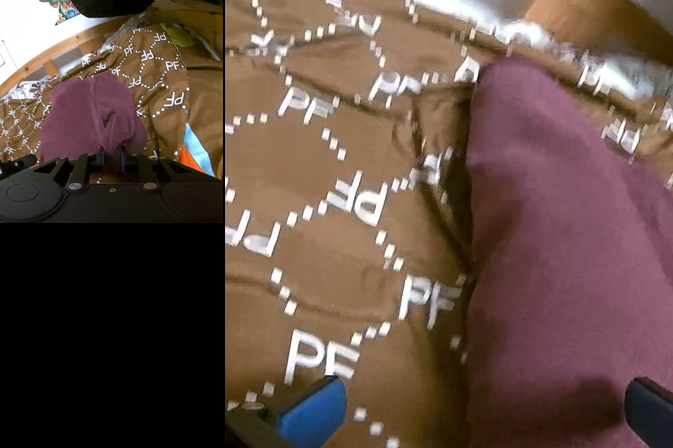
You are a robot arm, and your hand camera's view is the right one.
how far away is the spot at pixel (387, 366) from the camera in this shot 0.185 meters
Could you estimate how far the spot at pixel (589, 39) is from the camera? 0.529 meters
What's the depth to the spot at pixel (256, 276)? 0.177 meters
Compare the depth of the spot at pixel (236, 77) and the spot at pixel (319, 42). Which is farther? the spot at pixel (319, 42)
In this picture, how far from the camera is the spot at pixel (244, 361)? 0.151 meters
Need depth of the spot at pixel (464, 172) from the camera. 0.274 meters
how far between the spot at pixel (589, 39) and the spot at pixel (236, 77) 0.455 meters
